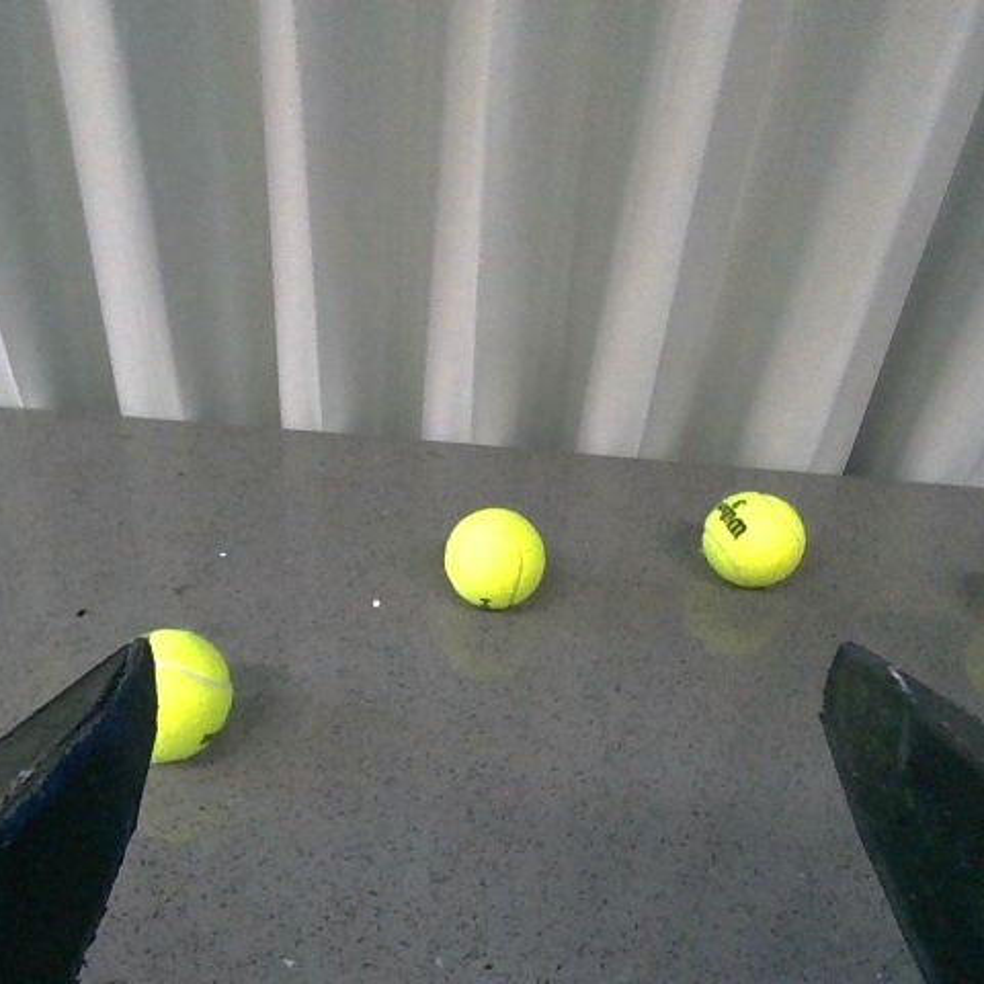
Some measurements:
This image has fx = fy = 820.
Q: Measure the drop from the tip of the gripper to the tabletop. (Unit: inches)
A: 10.9in
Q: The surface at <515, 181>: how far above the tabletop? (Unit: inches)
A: 9.3in
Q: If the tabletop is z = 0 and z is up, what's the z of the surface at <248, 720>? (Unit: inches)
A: 0.0in
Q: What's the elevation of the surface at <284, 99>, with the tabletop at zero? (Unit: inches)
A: 11.2in
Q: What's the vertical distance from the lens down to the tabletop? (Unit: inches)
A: 13.6in
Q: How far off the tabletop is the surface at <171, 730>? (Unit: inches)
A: 1.1in
